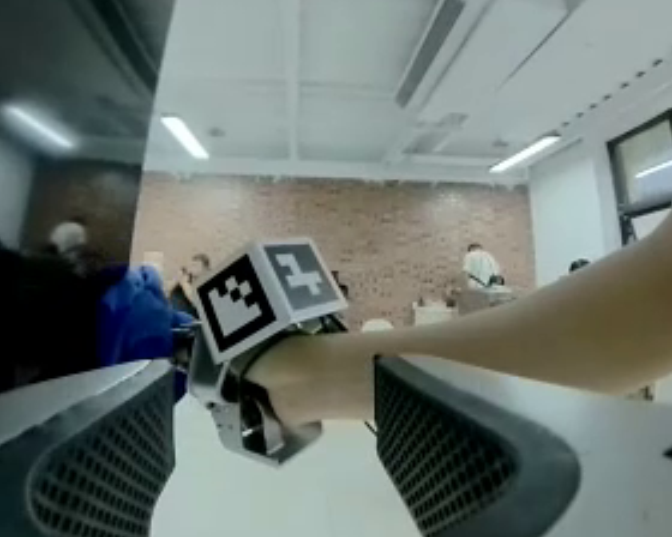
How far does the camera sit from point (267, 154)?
4.79 metres

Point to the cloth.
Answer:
(140, 315)

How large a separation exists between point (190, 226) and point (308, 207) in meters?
1.58

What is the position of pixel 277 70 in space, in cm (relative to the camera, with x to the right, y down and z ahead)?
(-50.4, -175.9, 286.3)

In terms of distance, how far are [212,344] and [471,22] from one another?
252.9cm

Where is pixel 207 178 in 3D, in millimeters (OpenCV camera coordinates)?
(-1723, -1173, 4537)

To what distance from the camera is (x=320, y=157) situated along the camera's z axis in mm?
5116

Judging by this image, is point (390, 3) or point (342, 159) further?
point (342, 159)

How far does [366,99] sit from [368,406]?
12.088ft

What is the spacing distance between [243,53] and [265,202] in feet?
7.53

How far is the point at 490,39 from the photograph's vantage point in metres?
2.10

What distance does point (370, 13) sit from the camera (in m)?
2.15

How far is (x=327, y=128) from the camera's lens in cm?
415.7

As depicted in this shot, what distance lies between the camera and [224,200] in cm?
455.1

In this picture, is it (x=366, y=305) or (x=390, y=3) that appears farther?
(x=366, y=305)

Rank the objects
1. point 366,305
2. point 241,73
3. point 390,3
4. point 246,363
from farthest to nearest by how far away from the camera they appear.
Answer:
point 366,305
point 241,73
point 390,3
point 246,363

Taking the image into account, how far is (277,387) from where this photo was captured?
26.1cm

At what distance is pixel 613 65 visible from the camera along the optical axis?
250.2 centimetres
